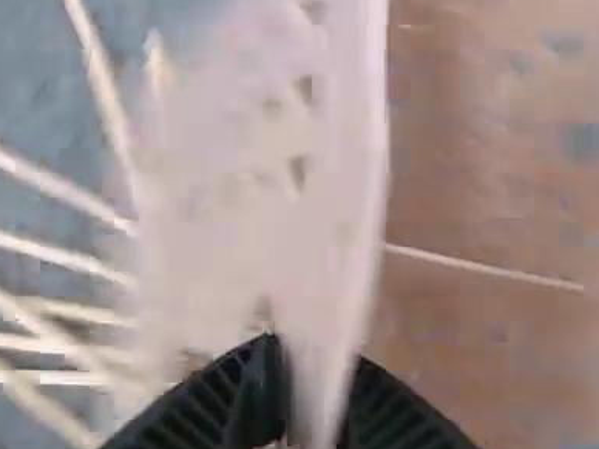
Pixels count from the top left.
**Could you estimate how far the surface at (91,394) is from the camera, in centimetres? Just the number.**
29.3

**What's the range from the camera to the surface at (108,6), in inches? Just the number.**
12.9

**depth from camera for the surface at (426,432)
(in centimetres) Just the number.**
10.4

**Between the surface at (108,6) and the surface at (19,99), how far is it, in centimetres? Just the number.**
5.9

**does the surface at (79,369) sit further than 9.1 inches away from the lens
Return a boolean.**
true

